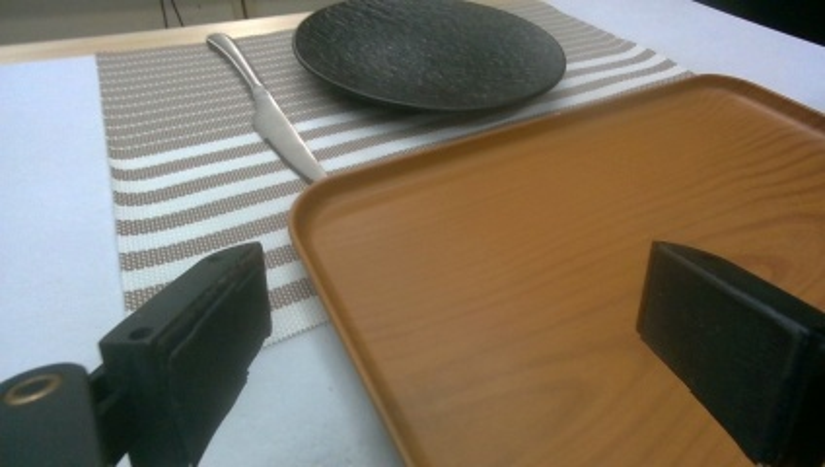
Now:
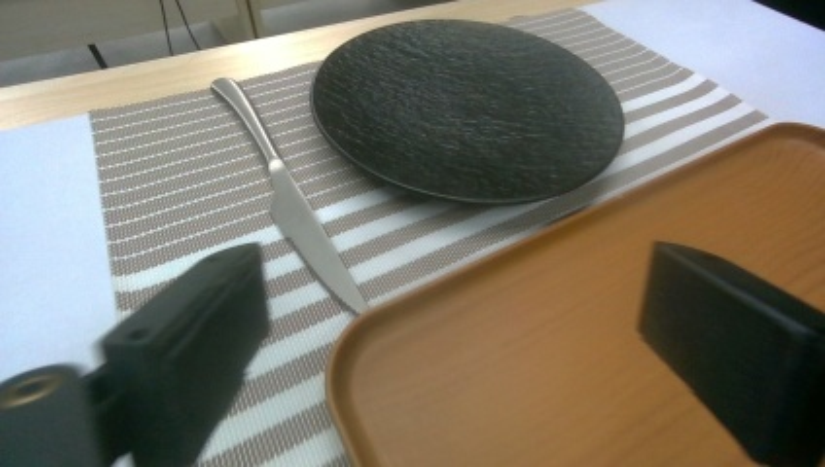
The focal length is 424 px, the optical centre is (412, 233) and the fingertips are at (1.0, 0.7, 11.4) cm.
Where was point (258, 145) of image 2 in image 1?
[244, 79]
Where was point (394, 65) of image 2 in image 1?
[368, 27]
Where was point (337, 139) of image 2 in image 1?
[315, 67]
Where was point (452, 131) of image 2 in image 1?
[415, 63]
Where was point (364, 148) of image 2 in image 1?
[338, 76]
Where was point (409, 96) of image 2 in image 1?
[379, 45]
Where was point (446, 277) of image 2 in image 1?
[399, 159]
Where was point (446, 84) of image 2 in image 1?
[412, 37]
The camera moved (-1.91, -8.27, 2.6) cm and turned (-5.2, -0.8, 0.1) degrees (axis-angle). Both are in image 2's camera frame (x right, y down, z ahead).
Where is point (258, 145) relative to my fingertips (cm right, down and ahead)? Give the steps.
In image 1: (244, 79)
Lens distortion: small
With the camera's turn undone = (244, 79) rotated by (5.2, 0.8, -0.1) degrees = (244, 35)
Disparity in y = 35 - 145 = -110 px
Pixels from centre = 35 - 233 = -198 px
Depth = (focal length · move down - pixels from centre · move ahead) / disparity = (424 · (-8.27) - (-198) · 2.6) / (-110) = (-3506.48 - (-514.8)) / (-110) = -2991.68 / (-110) = 27.2 cm
Right of the camera = (x - centre x) · depth / focal length = (258 - 412) · 27.2 / 424 = -9.9 cm
Down from the camera = (y - centre y) · depth / focal length = (145 - 233) · 27.2 / 424 = -5.6 cm
Offset = (right, down, depth) - fingertips = (-9.9, -5.6, 27.2) - (1.0, 0.7, 11.4) = (-10.9, -6.3, 15.8) cm
Would closing now pinch that exact spot? no
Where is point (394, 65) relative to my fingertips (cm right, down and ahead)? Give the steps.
In image 1: (368, 27)
Lens distortion: small
With the camera's turn undone = (368, 27) rotated by (5.2, 0.8, -0.1) degrees = (371, -22)
Disparity in y = -22 - 65 = -87 px
Pixels from centre = -22 - 233 = -255 px
Depth = (focal length · move down - pixels from centre · move ahead) / disparity = (424 · (-8.27) - (-255) · 2.6) / (-87) = (-3506.48 - (-663)) / (-87) = -2843.48 / (-87) = 32.7 cm
Right of the camera = (x - centre x) · depth / focal length = (394 - 412) · 32.7 / 424 = -1.4 cm
Down from the camera = (y - centre y) · depth / focal length = (65 - 233) · 32.7 / 424 = -13.0 cm
Offset = (right, down, depth) - fingertips = (-1.4, -13.0, 32.7) - (1.0, 0.7, 11.4) = (-2.4, -13.7, 21.3) cm
Would closing now pinch that exact spot? no
